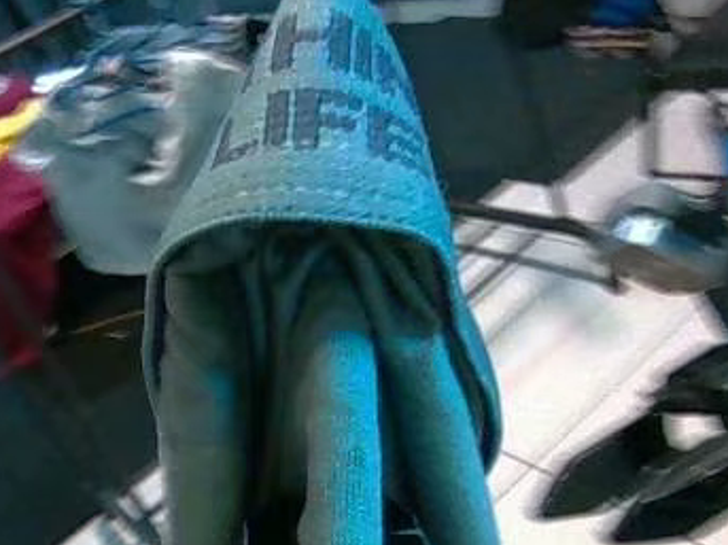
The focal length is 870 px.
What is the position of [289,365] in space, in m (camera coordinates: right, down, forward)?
(-0.008, 0.011, 0.096)

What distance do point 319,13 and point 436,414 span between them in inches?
2.76

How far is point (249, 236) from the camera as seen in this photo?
0.10 meters

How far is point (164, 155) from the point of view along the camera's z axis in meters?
1.13

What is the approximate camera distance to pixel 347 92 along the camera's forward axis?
110 mm

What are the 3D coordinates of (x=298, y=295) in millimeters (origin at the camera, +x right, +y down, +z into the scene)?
(-7, 3, 97)

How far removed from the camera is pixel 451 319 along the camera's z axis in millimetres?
102

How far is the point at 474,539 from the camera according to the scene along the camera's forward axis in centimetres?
9.9

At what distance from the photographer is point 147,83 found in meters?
1.13

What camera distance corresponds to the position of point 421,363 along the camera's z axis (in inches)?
3.92

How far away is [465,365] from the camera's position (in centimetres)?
10.5

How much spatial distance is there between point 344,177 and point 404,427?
29 millimetres

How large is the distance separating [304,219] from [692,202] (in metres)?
0.36

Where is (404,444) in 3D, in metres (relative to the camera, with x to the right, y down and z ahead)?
(0.005, 0.020, 0.099)

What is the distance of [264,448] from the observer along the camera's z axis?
0.10 m
